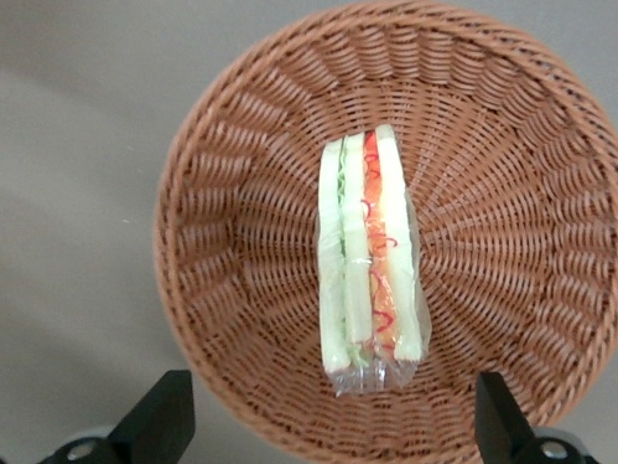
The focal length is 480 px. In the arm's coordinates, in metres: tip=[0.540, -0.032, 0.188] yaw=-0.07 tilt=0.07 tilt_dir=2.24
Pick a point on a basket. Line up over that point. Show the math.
Basket: pixel (520, 178)
Going straight down, the gripper lands at: (352, 323)
Offset right in the image ~ 0.104 m
Offset up in the image ~ 0.063 m
Image right, in the arm's axes = (cos(yaw), sin(yaw)) = (cos(-0.07), sin(-0.07)) = (0.998, -0.070)
Image up, in the arm's axes = (-sin(yaw), cos(yaw)) = (0.070, 0.998)
Move = offset right * image right + offset up * image up = 0.104 * (0.998, -0.070) + 0.063 * (0.070, 0.998) = (0.108, 0.056) m
Target = tip + move = (0.540, -0.032) + (0.108, 0.056) = (0.648, 0.024) m
Length of the move = sqrt(0.108**2 + 0.056**2) = 0.122 m
Already lined up (within 0.02 m)? 0.122 >= 0.02, so no
